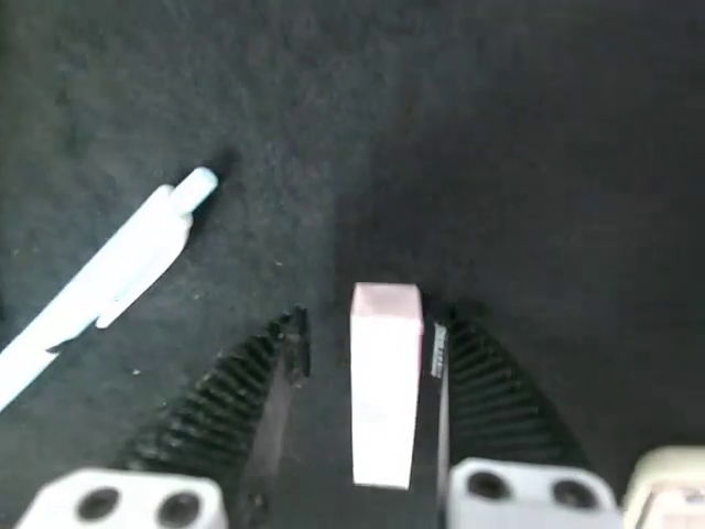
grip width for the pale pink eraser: 1.6 centimeters
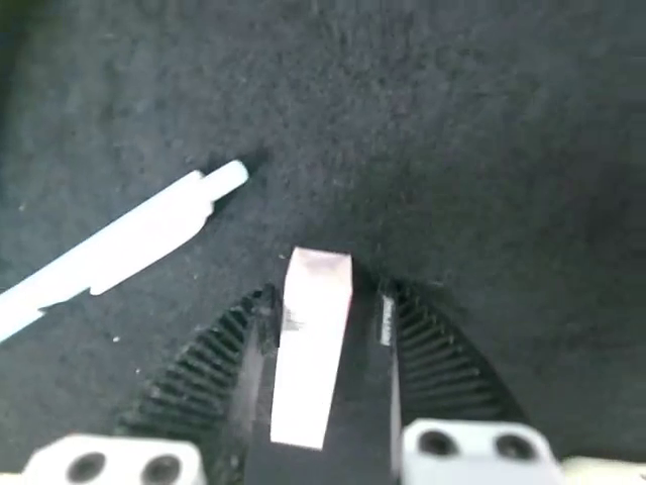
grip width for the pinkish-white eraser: 1.7 centimeters
